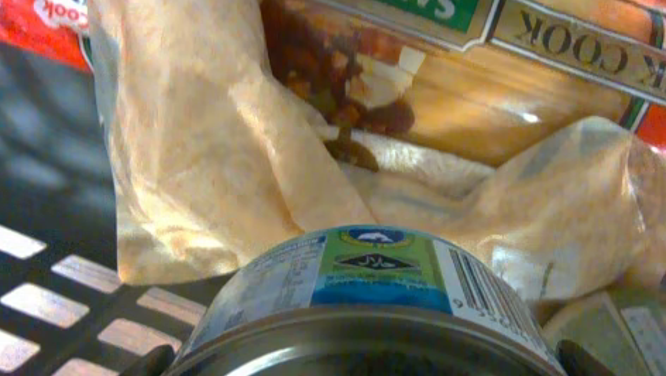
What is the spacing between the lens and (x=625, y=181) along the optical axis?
0.133 metres

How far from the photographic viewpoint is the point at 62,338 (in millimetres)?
157

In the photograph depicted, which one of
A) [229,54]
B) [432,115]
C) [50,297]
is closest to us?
[229,54]

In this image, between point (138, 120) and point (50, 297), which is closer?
point (138, 120)

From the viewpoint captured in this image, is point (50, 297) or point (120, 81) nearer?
point (120, 81)

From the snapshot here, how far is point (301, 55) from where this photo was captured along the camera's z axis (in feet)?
0.495

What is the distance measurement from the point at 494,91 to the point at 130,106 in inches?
4.27

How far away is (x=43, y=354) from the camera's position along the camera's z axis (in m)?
0.150

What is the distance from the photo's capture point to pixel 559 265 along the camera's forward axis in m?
0.141

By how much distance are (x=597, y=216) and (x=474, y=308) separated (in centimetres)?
9.6

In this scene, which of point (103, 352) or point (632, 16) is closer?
point (632, 16)

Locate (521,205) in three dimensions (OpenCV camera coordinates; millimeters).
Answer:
(60, 6, 142)

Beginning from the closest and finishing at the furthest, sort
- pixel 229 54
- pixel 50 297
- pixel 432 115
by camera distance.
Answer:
pixel 229 54 < pixel 432 115 < pixel 50 297

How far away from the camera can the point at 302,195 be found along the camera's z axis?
14.3 cm

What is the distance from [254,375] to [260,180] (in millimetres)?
83

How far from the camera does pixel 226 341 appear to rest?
0.201ft

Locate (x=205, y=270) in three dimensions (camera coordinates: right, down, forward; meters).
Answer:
(-0.052, 0.034, 0.192)

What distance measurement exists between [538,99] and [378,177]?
2.30 inches

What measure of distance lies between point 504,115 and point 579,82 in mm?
24

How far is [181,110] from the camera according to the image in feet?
0.423

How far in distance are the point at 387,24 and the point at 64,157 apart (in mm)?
151

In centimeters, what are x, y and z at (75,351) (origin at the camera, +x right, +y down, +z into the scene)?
(-8.4, 5.3, 15.4)

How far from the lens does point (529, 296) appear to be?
145 millimetres
